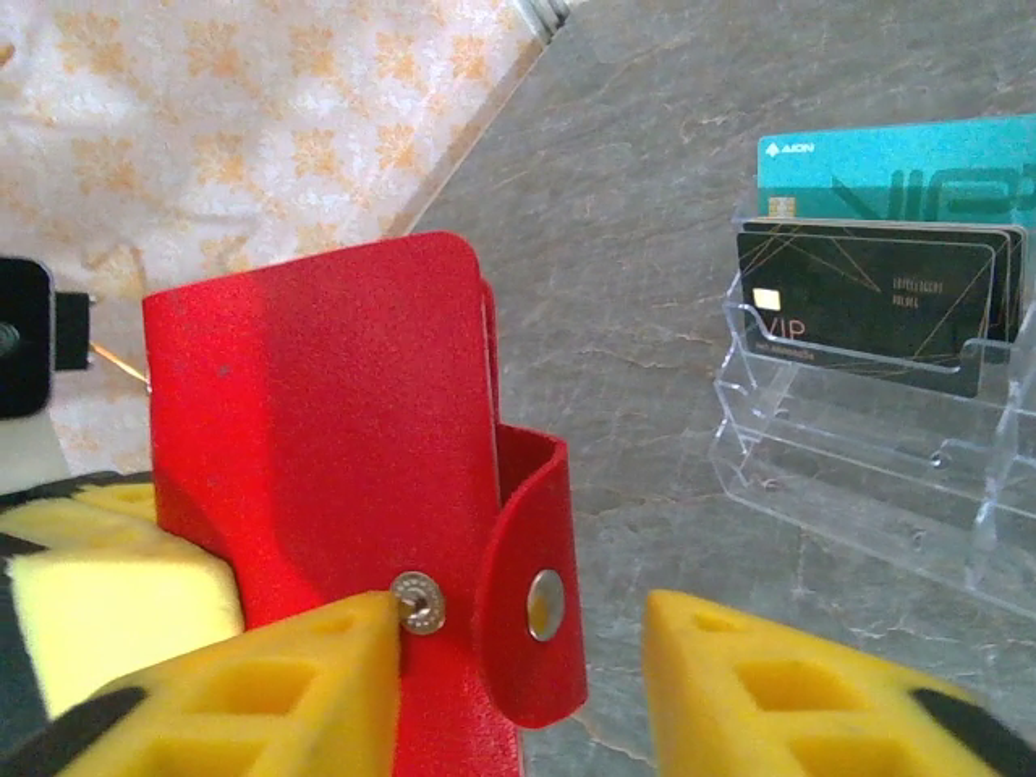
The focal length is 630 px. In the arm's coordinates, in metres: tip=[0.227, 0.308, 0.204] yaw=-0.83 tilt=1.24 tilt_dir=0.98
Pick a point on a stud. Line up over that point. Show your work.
Stud: at (418, 602)
Going straight down, the gripper lands at: (527, 621)
Error right in the picture ≈ -0.011 m
Error up in the picture ≈ 0.001 m
Picture right, in the arm's axes = (cos(yaw), sin(yaw)) = (cos(-0.83), sin(-0.83)) = (0.675, -0.738)
Picture up, in the arm's axes = (-sin(yaw), cos(yaw)) = (0.738, 0.675)
Move = error right · picture right + error up · picture up = -0.011 · (0.675, -0.738) + 0.001 · (0.738, 0.675) = (-0.007, 0.009) m
New position = tip + move = (0.227, 0.308) + (-0.007, 0.009) = (0.220, 0.317) m
Length of the move = √((-0.007)² + 0.009²) = 0.011 m
Lined up before moving (within 0.02 m)? 0.011 < 0.02, so yes
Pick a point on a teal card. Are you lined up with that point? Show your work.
Teal card: at (907, 170)
Going straight down, the gripper lands at: (527, 621)
Error right in the picture ≈ 0.094 m
Error up in the picture ≈ 0.155 m
Picture right, in the arm's axes = (cos(yaw), sin(yaw)) = (cos(-0.83), sin(-0.83)) = (0.675, -0.738)
Picture up, in the arm's axes = (-sin(yaw), cos(yaw)) = (0.738, 0.675)
Move = error right · picture right + error up · picture up = 0.094 · (0.675, -0.738) + 0.155 · (0.738, 0.675) = (0.178, 0.035) m
New position = tip + move = (0.227, 0.308) + (0.178, 0.035) = (0.405, 0.343) m
Length of the move = √(0.178² + 0.035²) = 0.181 m
Lined up (within 0.02 m)? 0.181 ≥ 0.02, so no
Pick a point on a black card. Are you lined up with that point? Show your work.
Black card: at (866, 308)
Going straight down, the gripper lands at: (527, 621)
Error right in the picture ≈ 0.067 m
Error up in the picture ≈ 0.130 m
Picture right, in the arm's axes = (cos(yaw), sin(yaw)) = (cos(-0.83), sin(-0.83)) = (0.675, -0.738)
Picture up, in the arm's axes = (-sin(yaw), cos(yaw)) = (0.738, 0.675)
Move = error right · picture right + error up · picture up = 0.067 · (0.675, -0.738) + 0.130 · (0.738, 0.675) = (0.141, 0.038) m
New position = tip + move = (0.227, 0.308) + (0.141, 0.038) = (0.368, 0.346) m
Length of the move = √(0.141² + 0.038²) = 0.146 m
Lined up (within 0.02 m)? 0.146 ≥ 0.02, so no
